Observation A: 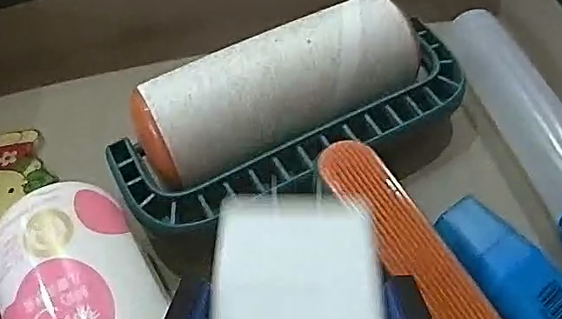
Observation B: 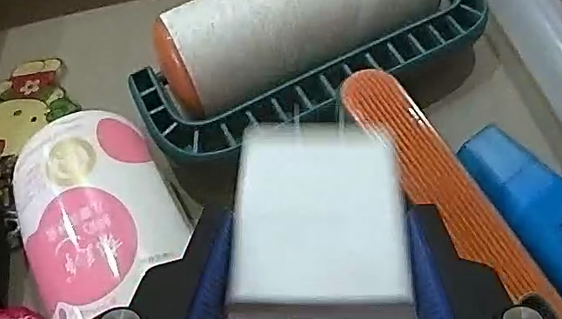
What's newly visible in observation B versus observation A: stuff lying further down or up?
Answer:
down
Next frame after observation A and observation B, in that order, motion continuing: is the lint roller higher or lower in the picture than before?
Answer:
higher
